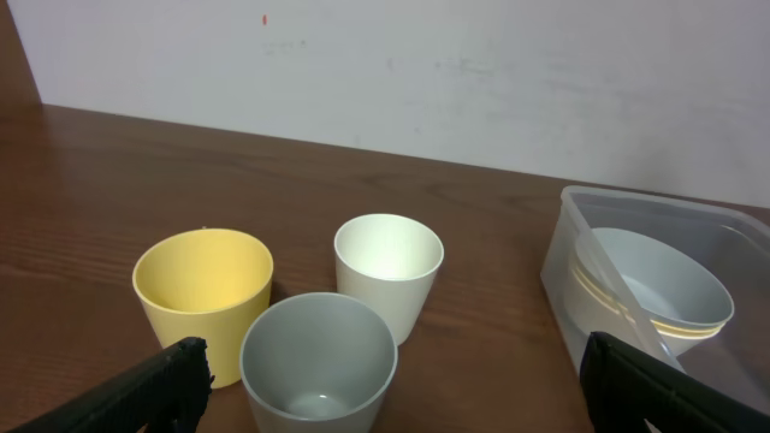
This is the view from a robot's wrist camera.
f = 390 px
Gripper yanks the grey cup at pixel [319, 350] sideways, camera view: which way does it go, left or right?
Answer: Right.
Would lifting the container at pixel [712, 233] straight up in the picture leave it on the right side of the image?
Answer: Yes.
